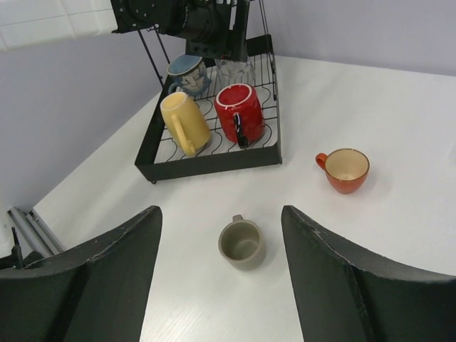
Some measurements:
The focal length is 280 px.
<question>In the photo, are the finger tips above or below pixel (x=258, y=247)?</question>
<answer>In the photo, the finger tips are above pixel (x=258, y=247).</answer>
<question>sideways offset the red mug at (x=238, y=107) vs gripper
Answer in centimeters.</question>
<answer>About 2 centimeters right.</answer>
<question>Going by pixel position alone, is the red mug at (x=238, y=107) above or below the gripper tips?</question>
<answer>In the photo, the red mug at (x=238, y=107) is above the gripper tips.</answer>
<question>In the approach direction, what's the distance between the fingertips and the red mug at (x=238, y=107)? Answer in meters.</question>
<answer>The red mug at (x=238, y=107) is 0.33 meters ahead.</answer>
